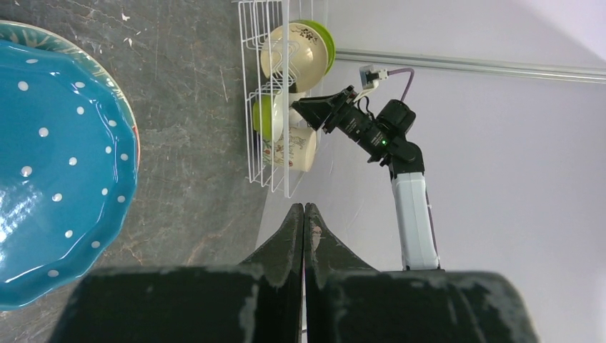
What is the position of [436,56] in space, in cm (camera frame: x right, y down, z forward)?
(38.1, -34.3, 90.6)

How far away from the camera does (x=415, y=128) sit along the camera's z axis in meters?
0.895

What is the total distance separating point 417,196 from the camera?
1.869 feet

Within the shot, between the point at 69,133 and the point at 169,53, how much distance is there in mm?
191

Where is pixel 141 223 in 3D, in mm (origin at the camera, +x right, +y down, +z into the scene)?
(-223, 68, 412)

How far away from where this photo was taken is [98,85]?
0.921ft

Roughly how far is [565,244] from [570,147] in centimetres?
25.0

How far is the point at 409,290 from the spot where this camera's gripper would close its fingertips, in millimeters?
119

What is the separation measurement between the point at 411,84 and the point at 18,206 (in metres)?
0.919

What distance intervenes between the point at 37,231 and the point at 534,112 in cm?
104.4

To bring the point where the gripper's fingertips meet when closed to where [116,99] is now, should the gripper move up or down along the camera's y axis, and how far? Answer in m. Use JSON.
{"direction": "up", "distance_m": 0.090}

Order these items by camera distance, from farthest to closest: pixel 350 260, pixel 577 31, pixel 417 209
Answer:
pixel 577 31, pixel 417 209, pixel 350 260

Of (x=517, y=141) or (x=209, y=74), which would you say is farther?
(x=517, y=141)

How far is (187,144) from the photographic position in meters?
0.483

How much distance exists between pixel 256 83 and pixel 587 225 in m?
0.873

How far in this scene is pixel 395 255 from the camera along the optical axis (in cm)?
83.6

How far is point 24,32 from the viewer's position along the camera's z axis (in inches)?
8.89

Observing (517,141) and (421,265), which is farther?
(517,141)

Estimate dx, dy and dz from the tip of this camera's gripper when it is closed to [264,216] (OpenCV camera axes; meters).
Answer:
(-0.123, 0.110, 0.744)

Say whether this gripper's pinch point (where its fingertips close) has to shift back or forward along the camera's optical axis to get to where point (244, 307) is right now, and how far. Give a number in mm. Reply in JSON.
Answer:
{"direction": "back", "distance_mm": 118}

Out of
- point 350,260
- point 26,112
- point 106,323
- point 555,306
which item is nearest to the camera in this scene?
point 106,323

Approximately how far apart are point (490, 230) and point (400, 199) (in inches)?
15.48

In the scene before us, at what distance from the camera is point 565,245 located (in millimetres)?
757

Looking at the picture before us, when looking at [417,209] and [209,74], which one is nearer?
[209,74]

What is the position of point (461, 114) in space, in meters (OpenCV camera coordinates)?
(0.438, -0.165, 0.876)

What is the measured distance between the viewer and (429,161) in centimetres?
86.8

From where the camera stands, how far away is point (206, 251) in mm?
596
